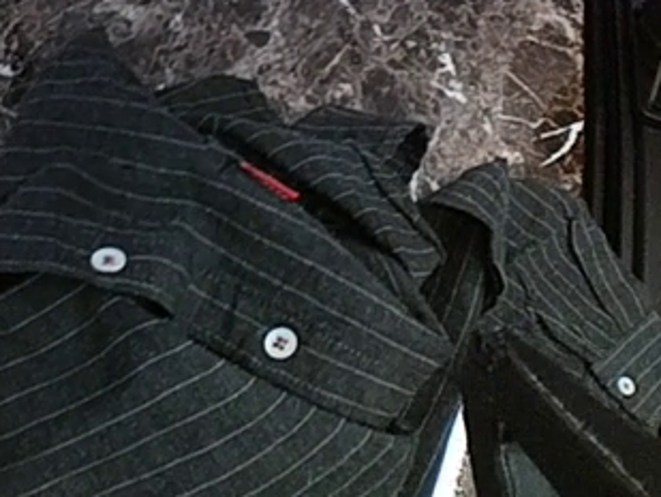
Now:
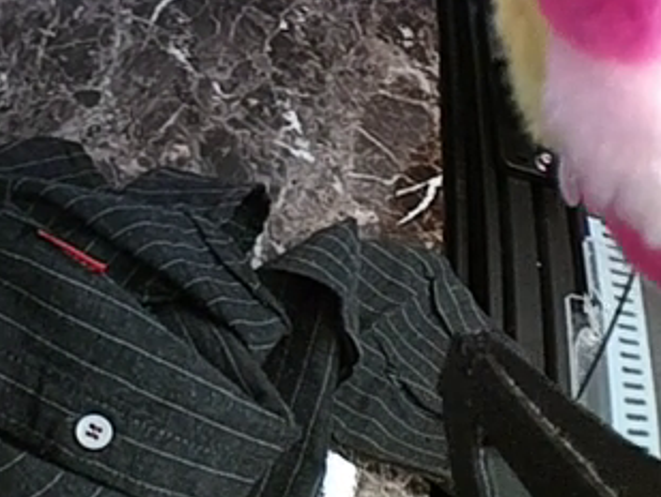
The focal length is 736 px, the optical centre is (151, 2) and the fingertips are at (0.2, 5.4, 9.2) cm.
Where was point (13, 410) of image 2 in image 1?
[210, 323]
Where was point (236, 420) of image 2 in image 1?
[402, 337]
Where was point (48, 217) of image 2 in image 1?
[239, 150]
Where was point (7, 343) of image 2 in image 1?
[207, 264]
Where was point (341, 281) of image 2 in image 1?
[492, 216]
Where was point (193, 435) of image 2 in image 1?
[365, 348]
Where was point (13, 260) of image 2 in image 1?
[217, 189]
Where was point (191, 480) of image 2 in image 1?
[360, 389]
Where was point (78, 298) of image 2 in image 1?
[273, 223]
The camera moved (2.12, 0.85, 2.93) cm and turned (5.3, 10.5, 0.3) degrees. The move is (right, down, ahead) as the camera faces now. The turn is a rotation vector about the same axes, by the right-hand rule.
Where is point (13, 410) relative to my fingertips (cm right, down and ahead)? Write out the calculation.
In image 1: (210, 323)
Lens distortion: too large to triangulate
Estimated depth ≈ 20.8 cm
Right of the camera ≈ -4.4 cm
Down from the camera ≈ 13.0 cm
From the fingertips = (right, down, depth) - fingertips = (-4.4, 13.0, 20.8) - (0.2, 5.4, 9.2) = (-4.6, 7.6, 11.6) cm
Between the fingers? no
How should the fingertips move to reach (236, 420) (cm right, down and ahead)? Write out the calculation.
In image 1: (402, 337)
Lens distortion: too large to triangulate
Estimated depth ≈ 21.4 cm
Right of the camera ≈ 2.8 cm
Down from the camera ≈ 13.7 cm
From the fingertips = (right, down, depth) - fingertips = (2.8, 13.7, 21.4) - (0.2, 5.4, 9.2) = (2.6, 8.3, 12.2) cm
Between the fingers? no
